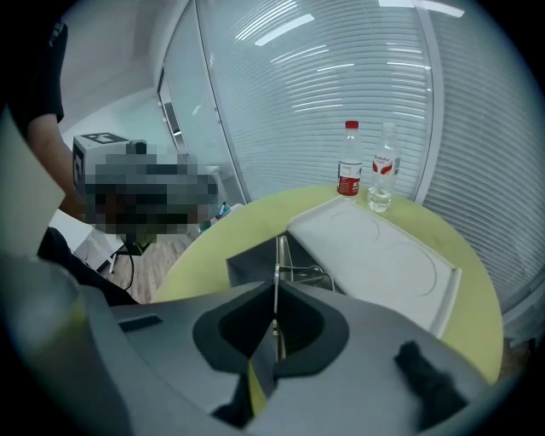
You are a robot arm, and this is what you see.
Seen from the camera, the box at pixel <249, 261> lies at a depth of 0.228 m.
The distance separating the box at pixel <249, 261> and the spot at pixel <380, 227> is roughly 0.237 m.
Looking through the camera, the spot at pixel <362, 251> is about 0.156 m away.
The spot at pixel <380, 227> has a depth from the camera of 0.181 m.
